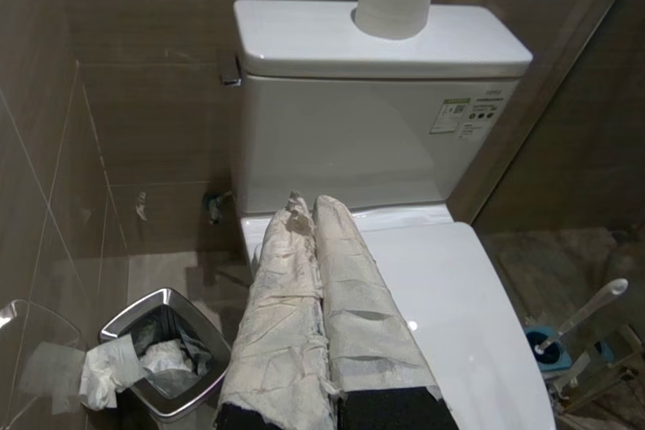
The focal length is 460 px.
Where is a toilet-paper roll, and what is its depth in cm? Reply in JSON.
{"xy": [395, 1], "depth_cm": 61.9}
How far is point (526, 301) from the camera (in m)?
1.178
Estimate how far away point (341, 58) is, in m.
0.602
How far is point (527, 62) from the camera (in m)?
0.650
